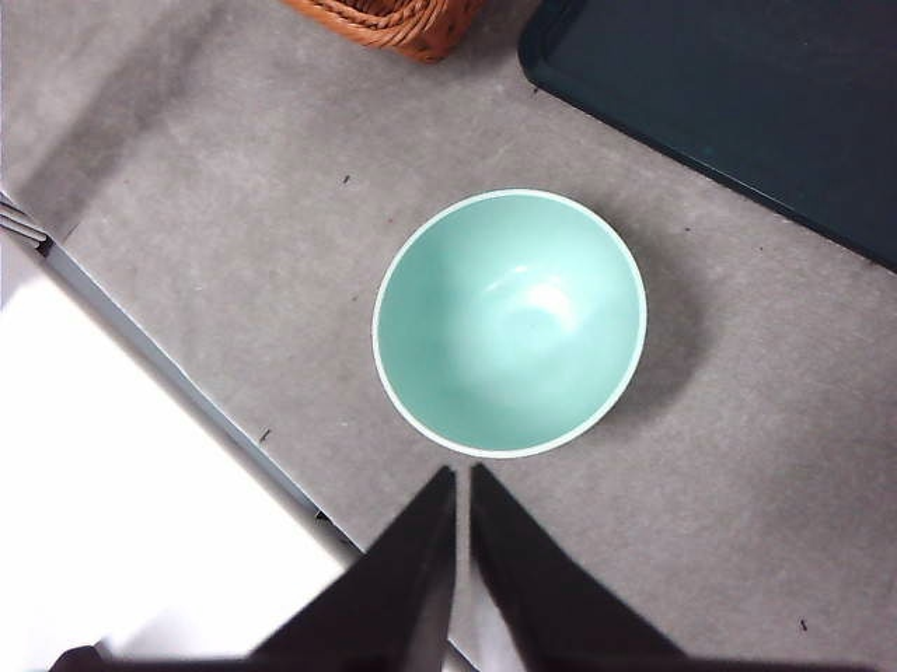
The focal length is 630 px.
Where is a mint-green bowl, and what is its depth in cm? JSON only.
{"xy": [512, 314], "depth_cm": 33.2}
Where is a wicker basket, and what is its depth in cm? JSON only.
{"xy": [422, 28], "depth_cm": 32.4}
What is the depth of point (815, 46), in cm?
31.5
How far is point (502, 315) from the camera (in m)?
0.33
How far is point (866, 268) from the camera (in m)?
0.29
